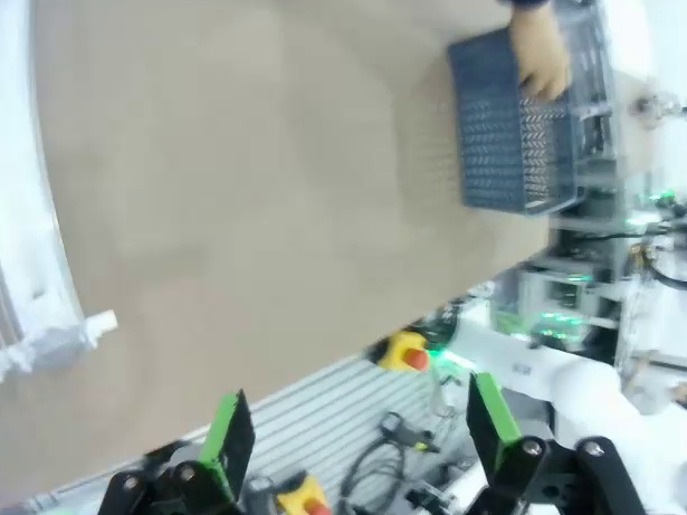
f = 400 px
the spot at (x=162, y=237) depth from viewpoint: 0.380 meters
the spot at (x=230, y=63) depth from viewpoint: 0.394 meters
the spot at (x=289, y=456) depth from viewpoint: 0.688 meters
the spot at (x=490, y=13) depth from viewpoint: 0.657 meters
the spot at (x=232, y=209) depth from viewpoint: 0.423 meters
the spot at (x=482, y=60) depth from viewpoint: 0.540 meters
